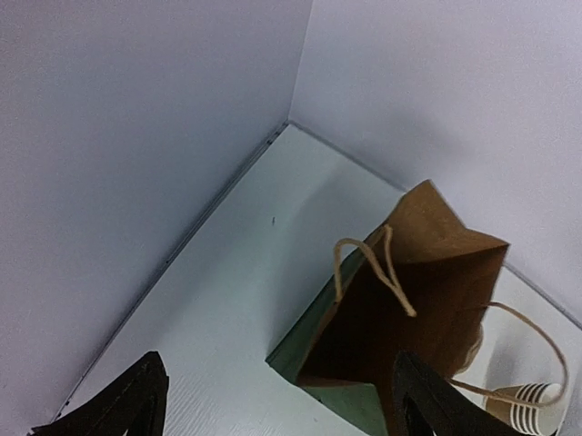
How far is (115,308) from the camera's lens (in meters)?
0.390

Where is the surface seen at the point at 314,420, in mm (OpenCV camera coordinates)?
(47, 309, 388)

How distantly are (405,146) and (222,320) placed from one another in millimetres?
425

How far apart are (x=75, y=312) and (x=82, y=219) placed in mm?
140

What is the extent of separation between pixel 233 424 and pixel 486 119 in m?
0.583

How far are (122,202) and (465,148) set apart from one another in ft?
1.629

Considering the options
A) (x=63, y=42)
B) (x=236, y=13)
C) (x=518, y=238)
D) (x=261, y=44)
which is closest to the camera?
(x=63, y=42)

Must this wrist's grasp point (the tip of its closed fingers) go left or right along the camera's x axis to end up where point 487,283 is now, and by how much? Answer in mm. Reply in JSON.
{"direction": "right", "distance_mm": 179}

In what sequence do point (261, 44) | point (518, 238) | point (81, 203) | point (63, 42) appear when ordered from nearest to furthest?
point (63, 42) → point (81, 203) → point (261, 44) → point (518, 238)

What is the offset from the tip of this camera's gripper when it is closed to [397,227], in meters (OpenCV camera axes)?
(0.111, -0.039, 0.190)

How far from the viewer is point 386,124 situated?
50.5 cm

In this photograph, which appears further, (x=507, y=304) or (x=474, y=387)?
(x=507, y=304)

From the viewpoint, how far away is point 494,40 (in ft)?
0.932

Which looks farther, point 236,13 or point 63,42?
point 236,13

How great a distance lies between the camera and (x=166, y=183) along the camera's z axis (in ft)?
1.168

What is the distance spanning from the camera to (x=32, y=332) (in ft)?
0.764

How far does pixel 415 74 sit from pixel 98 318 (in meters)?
0.568

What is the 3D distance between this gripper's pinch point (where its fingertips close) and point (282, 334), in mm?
373

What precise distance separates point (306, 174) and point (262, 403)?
0.396m

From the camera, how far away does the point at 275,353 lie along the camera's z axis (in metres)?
0.426

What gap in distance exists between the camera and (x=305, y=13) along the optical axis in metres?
0.396

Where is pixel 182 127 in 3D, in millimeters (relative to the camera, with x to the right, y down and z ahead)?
(-110, -93, 319)

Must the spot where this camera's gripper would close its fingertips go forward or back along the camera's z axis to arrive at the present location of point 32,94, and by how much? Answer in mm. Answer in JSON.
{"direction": "forward", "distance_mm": 43}

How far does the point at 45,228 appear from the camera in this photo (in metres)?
0.203

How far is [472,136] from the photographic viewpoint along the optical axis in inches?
16.30

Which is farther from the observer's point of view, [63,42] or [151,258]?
[151,258]

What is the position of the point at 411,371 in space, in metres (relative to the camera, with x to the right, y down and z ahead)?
(0.039, 0.048, 0.080)
